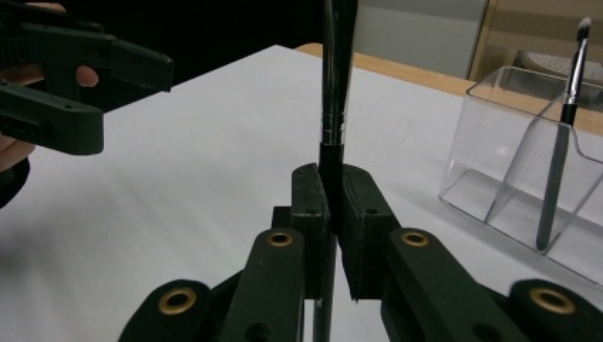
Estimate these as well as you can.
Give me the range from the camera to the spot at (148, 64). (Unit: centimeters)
I'd estimate 20.6 cm.

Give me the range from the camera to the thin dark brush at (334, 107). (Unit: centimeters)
I'd estimate 7.8 cm.

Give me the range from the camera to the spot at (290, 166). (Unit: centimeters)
I'd estimate 32.1 cm.

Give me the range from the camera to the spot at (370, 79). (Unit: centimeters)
I'd estimate 45.9 cm.

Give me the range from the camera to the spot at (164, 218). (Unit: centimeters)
I'd estimate 27.9 cm.

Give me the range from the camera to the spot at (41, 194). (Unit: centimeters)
I'd estimate 31.8 cm.

